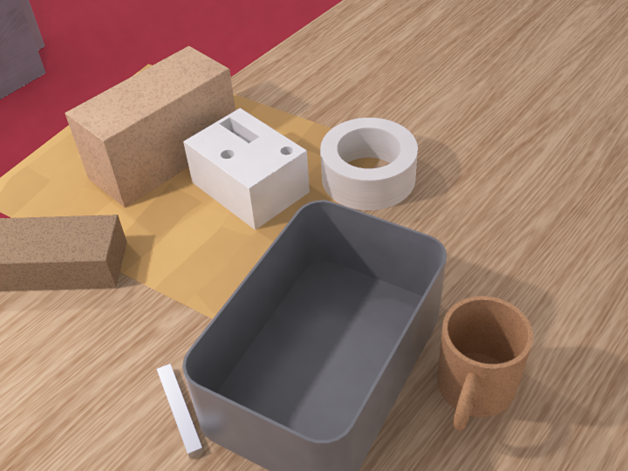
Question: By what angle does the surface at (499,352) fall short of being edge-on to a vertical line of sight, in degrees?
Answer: 2

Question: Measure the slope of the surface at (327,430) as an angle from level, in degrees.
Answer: 0

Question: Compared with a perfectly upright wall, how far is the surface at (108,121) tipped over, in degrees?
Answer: 90

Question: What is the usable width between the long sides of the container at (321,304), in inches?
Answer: 6.0

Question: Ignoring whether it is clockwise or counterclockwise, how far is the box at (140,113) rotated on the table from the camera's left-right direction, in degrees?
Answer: 46

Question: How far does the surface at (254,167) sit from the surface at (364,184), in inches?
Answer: 5.0

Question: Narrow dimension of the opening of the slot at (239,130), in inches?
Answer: 0.7

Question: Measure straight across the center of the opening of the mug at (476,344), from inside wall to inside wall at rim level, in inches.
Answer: 2.7

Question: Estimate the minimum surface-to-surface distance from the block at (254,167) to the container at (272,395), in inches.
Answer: 3.3

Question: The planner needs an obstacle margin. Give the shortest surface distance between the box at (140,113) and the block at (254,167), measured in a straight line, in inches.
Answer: 1.0

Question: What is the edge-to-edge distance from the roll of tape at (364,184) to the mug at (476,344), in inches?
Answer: 8.4

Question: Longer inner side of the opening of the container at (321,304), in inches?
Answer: 9.4

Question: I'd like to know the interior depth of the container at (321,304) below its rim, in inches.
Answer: 3.6

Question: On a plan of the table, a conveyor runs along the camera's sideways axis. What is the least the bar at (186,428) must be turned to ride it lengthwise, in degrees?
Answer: 66

